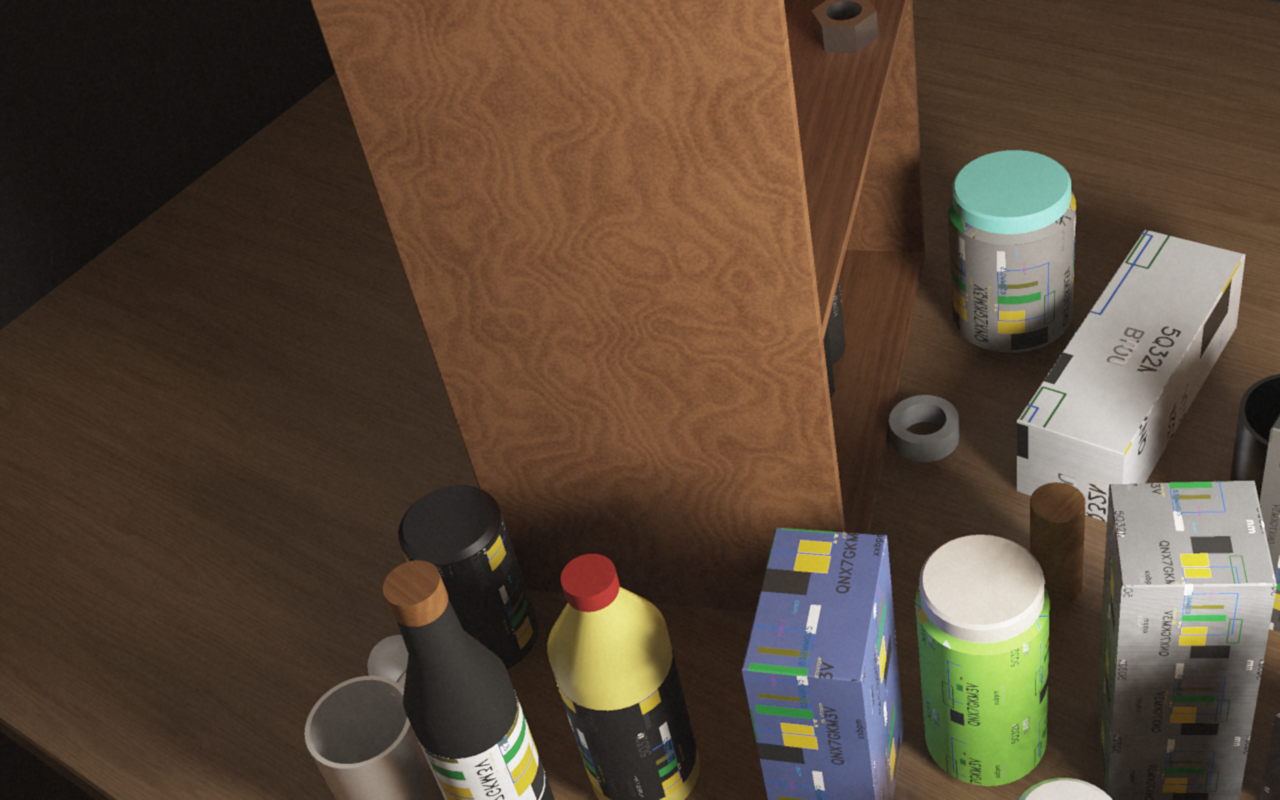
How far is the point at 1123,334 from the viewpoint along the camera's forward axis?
1084mm

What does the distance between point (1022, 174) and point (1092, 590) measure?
1.005 feet

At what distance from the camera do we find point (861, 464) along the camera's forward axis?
112.2 centimetres

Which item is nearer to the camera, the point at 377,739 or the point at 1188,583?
the point at 1188,583

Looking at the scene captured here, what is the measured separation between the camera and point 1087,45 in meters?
1.462

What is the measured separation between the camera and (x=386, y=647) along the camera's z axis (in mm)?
1033

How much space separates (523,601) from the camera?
1.036 meters

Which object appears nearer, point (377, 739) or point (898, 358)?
point (377, 739)

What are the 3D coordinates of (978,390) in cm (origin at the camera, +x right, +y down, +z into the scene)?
(25.0, -0.7, 116.7)

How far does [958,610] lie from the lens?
0.839m

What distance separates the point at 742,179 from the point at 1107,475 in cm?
37.6

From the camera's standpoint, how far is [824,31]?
1059 millimetres

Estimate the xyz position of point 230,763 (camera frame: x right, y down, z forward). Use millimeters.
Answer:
(-268, 238, 1037)

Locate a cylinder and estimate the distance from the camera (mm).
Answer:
(1058,538), 973 mm

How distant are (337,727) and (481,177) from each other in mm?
363

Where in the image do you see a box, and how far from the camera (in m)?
[1181, 638], 0.798 m

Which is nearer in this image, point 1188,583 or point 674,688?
point 1188,583

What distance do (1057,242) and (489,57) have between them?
0.502 metres

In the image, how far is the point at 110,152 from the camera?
145.9cm
